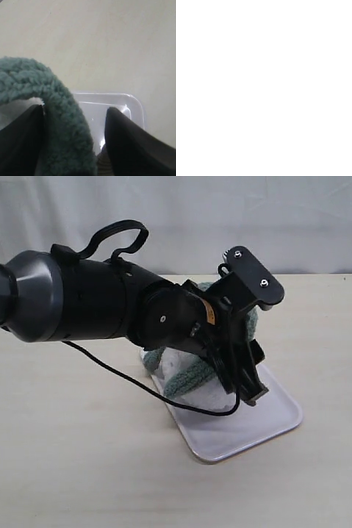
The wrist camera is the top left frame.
Give the 3D distance separating the spot at [100, 98] and the spot at [120, 26]. Reply in plain English.
Answer:
Approximately 164 millimetres.
How much more distant from the viewpoint is the spot at [120, 26] than the spot at [173, 55]? Reply in plain English.
Answer:
Roughly 49 millimetres.
Is the spot at [100, 98] at a shallower depth than the spot at [56, 49]?
Answer:
yep
Which is further into the scene, the spot at [138, 162] or the spot at [87, 36]? Reply in plain English.
Answer:
the spot at [87, 36]
How far from the camera would you say the spot at [120, 12] is? Reply in plain English.
Answer:
Depth: 385 millimetres.
